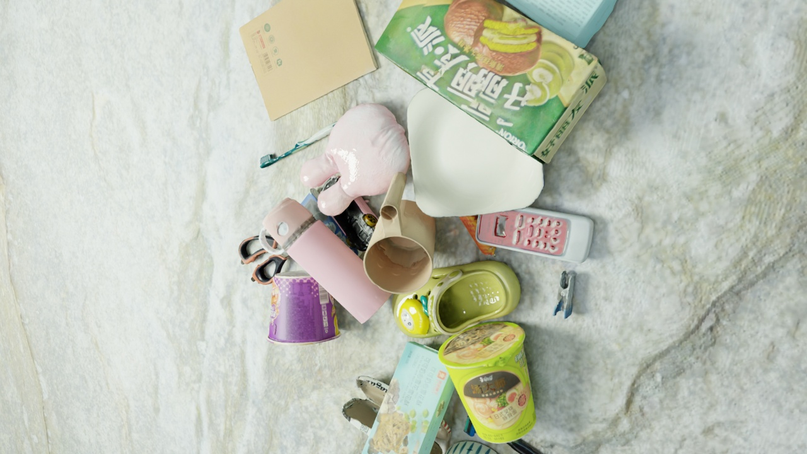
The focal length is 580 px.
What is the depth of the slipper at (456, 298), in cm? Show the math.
Edge pixels: (394, 319), (515, 275)
Real size across the line of sight: about 16.7 cm
Size in pixels = sqrt((515 - 394)^2 + (319 - 275)^2) = 129 px
Depth = focal length * real size / size in pixels = 580 * 16.7 / 129 = 75.1 cm
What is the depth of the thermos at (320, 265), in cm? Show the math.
Edge pixels: (268, 213), (381, 307)
Real size across the line of sight: about 20.5 cm
Size in pixels = sqrt((381 - 268)^2 + (307 - 213)^2) = 147 px
Depth = focal length * real size / size in pixels = 580 * 20.5 / 147 = 80.9 cm
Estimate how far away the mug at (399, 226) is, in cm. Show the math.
Edge pixels: (405, 174), (369, 279)
Real size across the line of sight: about 13.9 cm
Size in pixels = sqrt((405 - 369)^2 + (279 - 174)^2) = 111 px
Depth = focal length * real size / size in pixels = 580 * 13.9 / 111 = 72.6 cm
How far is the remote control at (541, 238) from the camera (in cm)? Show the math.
Edge pixels: (476, 223), (591, 242)
Real size across the line of sight: about 13.9 cm
Size in pixels = sqrt((591 - 476)^2 + (242 - 223)^2) = 117 px
Depth = focal length * real size / size in pixels = 580 * 13.9 / 117 = 68.9 cm
